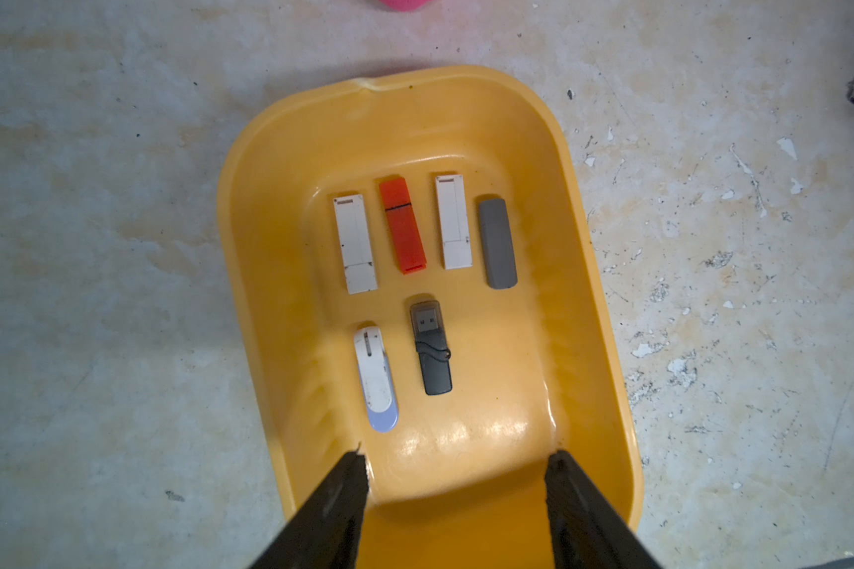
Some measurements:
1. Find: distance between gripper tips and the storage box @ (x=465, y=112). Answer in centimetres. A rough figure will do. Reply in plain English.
The Euclidean distance from the gripper fingertips to the storage box @ (x=465, y=112) is 16 cm.
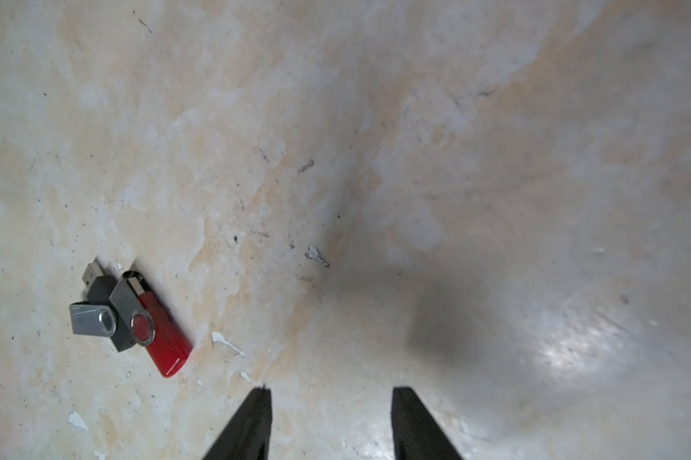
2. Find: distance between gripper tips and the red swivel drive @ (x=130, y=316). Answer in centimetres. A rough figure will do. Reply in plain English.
The Euclidean distance from the gripper fingertips to the red swivel drive @ (x=130, y=316) is 11 cm.
